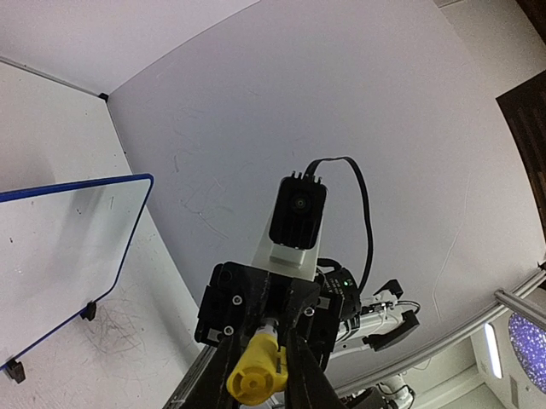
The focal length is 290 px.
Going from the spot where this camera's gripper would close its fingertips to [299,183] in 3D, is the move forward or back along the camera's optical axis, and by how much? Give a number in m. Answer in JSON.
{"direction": "forward", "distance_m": 0.113}

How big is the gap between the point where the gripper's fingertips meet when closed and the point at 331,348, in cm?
12.8

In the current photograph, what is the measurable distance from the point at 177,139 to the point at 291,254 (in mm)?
597

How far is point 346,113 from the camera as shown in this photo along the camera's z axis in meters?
0.655

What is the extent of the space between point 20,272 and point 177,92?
0.637 meters

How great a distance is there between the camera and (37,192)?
6.94 inches

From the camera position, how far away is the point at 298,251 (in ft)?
0.700

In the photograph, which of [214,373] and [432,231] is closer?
[214,373]

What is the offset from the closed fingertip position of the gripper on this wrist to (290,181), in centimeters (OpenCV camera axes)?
(1.7, -6.4, 11.3)

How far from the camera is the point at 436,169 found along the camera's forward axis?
0.621m

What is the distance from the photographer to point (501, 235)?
1.939 ft

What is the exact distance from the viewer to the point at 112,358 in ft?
1.184

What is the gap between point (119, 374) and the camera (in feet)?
1.161

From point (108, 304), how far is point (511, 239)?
3.104 ft

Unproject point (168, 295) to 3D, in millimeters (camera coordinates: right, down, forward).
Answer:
(-216, 213, 597)

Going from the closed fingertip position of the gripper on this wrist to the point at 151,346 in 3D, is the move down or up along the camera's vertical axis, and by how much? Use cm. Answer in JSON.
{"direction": "down", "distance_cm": 21.9}

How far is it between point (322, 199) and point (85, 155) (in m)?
0.551

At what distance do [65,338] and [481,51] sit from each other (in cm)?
200.2

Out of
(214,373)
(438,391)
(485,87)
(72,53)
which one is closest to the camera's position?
(214,373)

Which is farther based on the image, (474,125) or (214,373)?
(474,125)

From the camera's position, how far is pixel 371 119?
25.42 inches

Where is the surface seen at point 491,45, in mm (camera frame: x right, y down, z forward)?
(1296, -882, 1149)

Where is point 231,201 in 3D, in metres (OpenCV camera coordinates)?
(-0.083, 0.006, 0.704)

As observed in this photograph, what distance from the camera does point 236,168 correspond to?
702 mm

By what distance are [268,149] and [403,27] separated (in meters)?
0.495

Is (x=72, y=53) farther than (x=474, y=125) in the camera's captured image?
No

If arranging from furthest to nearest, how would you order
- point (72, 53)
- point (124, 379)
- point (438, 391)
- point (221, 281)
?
point (438, 391) > point (72, 53) > point (124, 379) > point (221, 281)
